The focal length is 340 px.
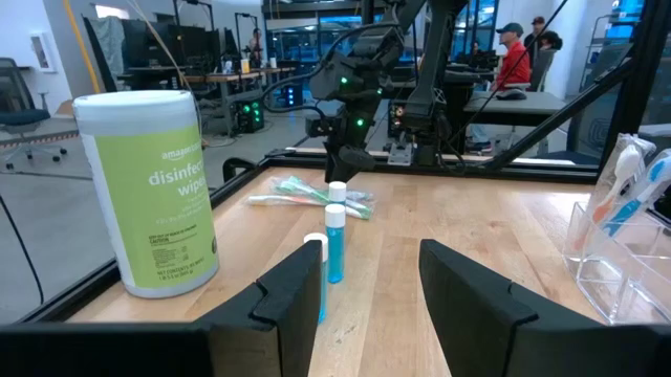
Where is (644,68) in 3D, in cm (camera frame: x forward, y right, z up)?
(58.9, 53.6, 21.7)

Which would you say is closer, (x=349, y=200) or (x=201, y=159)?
(x=201, y=159)

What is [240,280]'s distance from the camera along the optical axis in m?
0.417

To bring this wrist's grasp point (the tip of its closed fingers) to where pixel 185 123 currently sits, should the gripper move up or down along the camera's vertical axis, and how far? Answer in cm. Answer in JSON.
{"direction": "up", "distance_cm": 8.9}

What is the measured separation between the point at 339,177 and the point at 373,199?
0.087m

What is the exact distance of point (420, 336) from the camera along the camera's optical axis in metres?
0.329

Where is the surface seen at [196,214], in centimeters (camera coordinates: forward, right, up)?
(37.4, -15.6, -2.4)

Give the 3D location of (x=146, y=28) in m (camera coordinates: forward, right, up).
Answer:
(3.674, -2.101, 1.788)

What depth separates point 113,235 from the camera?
0.358 meters

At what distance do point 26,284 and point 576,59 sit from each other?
18.549 ft

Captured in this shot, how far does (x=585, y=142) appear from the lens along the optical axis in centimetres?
203.5

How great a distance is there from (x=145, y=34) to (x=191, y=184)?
4199 mm

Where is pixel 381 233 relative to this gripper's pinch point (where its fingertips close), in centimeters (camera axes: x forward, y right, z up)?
(41.5, 5.6, -4.4)

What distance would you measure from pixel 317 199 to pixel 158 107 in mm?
367

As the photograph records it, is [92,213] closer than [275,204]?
No

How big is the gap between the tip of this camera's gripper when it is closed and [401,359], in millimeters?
240

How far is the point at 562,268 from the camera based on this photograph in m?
0.428

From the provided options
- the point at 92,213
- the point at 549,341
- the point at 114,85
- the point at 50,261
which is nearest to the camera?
the point at 549,341

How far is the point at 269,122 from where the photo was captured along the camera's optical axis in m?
5.426

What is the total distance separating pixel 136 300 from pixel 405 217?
0.400 metres

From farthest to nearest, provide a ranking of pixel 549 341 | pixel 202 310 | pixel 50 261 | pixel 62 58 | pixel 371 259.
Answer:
pixel 62 58, pixel 50 261, pixel 371 259, pixel 202 310, pixel 549 341

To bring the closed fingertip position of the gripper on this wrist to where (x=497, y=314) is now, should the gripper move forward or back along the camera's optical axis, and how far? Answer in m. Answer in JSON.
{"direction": "back", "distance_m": 0.048}

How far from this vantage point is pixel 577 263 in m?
0.416

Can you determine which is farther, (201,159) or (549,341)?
(201,159)

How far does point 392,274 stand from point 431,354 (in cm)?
12.4

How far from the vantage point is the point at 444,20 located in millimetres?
645

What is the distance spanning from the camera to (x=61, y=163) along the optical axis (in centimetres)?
377.2
